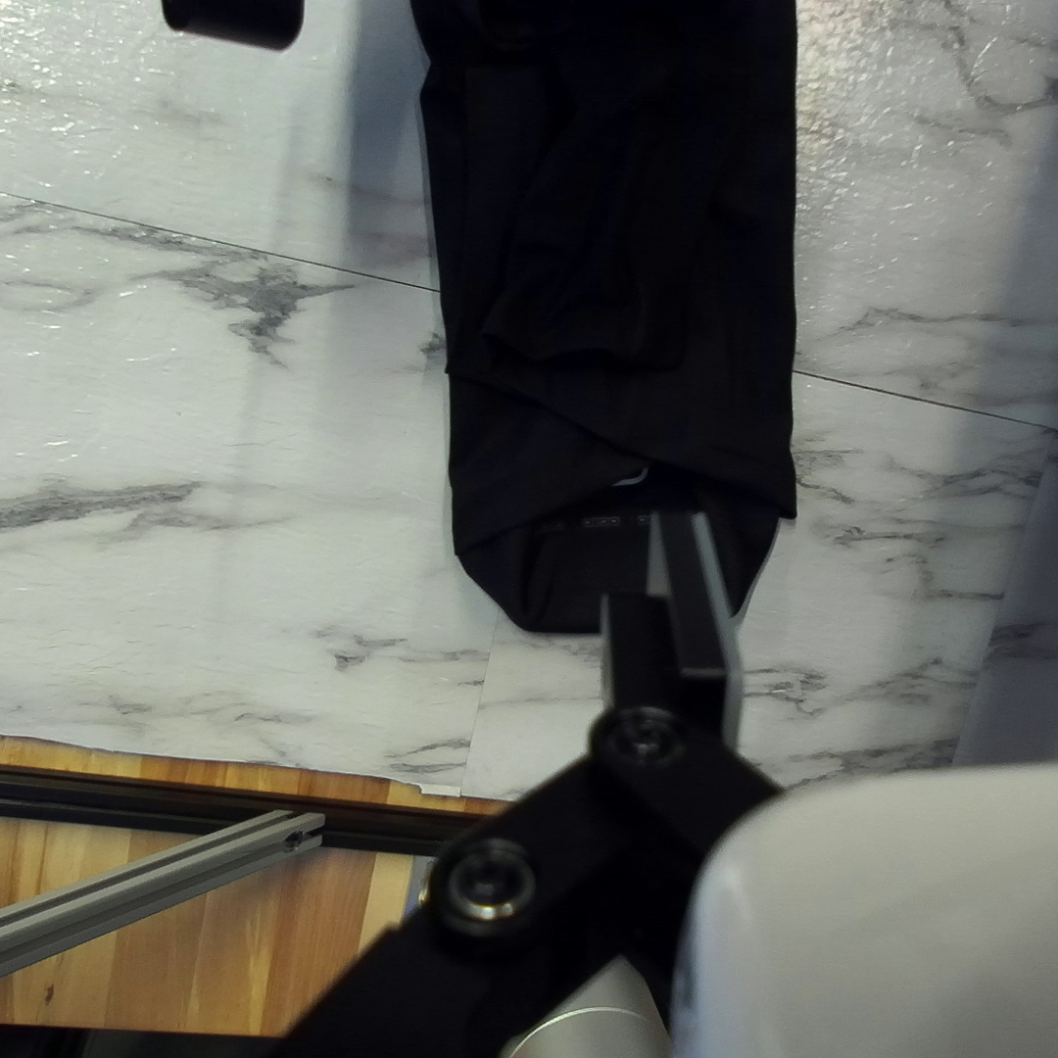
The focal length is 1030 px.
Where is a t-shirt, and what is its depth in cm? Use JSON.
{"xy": [622, 237], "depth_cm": 50.0}
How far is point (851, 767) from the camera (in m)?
0.643
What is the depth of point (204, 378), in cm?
51.8
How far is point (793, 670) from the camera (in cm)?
62.0
